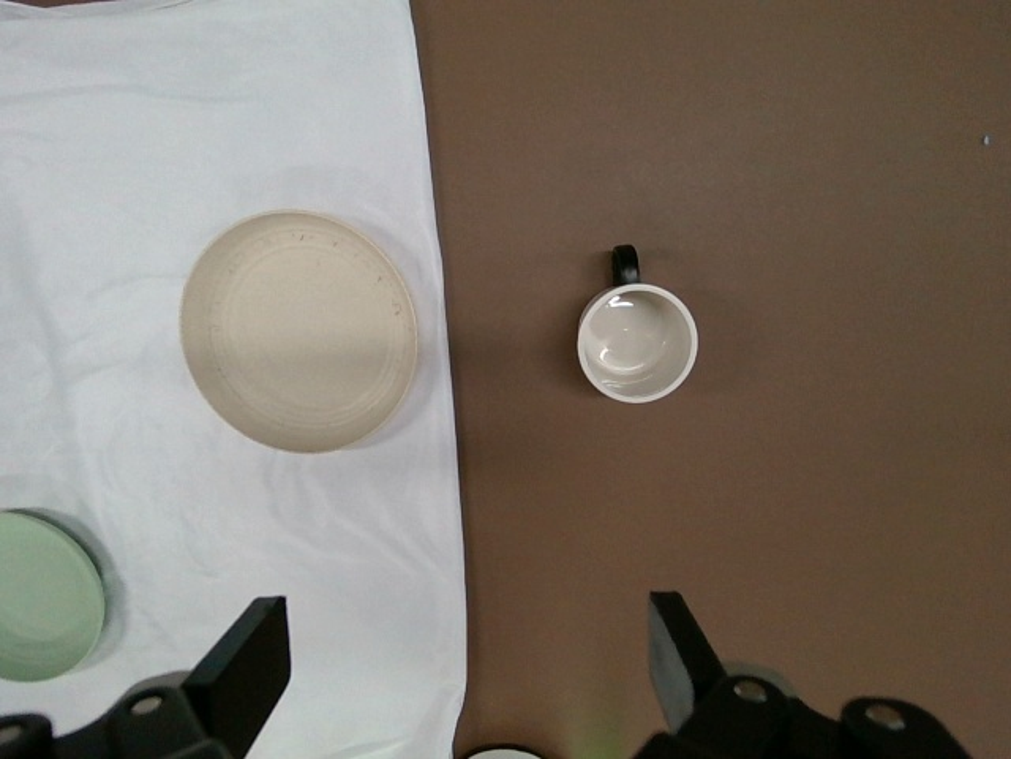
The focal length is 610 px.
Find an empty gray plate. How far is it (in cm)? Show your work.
Location: (302, 331)
Edge pixels: (236, 227), (363, 438)
Span in pixels = √((363 - 236)² + (438 - 227)²) = 246 px
True span ≈ 22.5 cm
Distance from the camera = focal length × true span / span in pixels = 610 × 22.5 / 246 = 55.8 cm
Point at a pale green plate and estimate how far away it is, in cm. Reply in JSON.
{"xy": [38, 592], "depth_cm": 65.7}
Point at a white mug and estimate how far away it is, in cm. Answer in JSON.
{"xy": [637, 340], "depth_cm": 56.7}
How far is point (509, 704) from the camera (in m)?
0.658
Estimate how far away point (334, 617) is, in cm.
64.1
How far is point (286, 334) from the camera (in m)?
0.579
